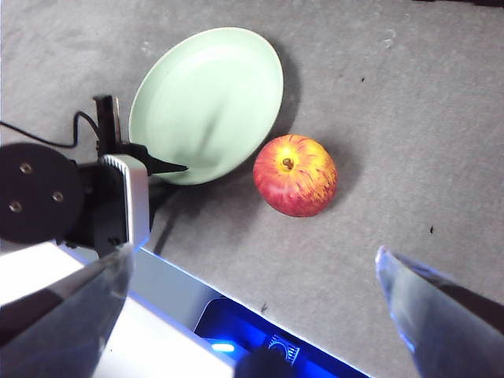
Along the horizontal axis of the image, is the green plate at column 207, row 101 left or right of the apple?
left
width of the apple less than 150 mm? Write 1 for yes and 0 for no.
1
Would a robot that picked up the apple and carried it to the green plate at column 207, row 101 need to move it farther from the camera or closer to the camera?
farther
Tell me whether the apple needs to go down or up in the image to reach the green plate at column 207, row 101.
up
